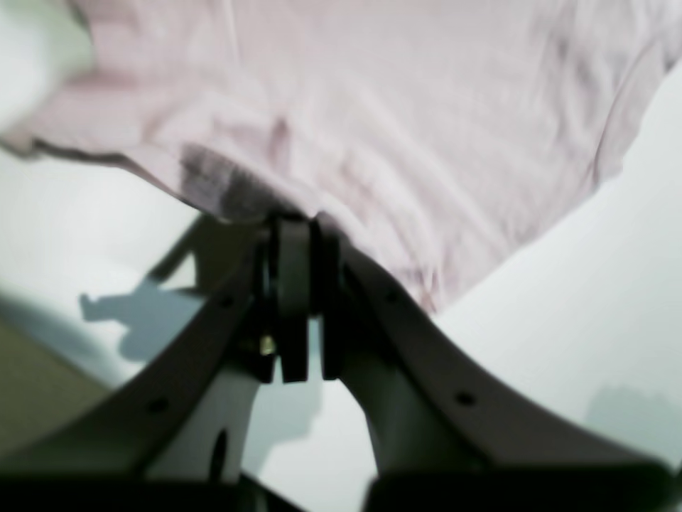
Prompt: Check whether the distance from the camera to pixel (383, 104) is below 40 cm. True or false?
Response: true

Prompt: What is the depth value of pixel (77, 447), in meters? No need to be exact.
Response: approx. 0.05 m

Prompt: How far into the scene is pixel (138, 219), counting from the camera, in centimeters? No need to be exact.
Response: approx. 18 cm

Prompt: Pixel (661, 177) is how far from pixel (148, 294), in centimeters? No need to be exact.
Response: approx. 39 cm

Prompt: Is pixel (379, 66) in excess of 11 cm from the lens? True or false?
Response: true

